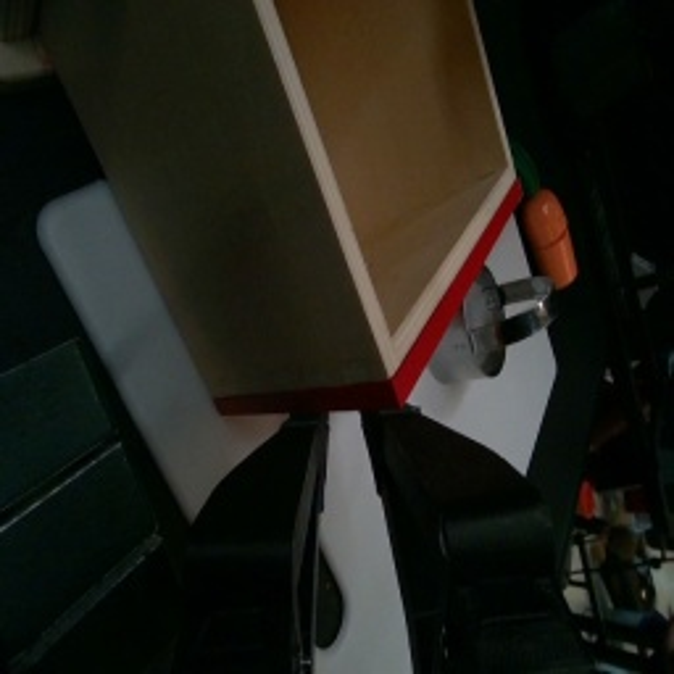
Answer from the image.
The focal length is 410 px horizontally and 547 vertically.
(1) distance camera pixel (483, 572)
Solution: 2.8 in
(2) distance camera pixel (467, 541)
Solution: 2.8 in
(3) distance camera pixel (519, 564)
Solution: 2.8 in
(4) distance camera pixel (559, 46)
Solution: 17.5 in
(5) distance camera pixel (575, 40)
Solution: 17.3 in
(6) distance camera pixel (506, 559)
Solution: 2.8 in
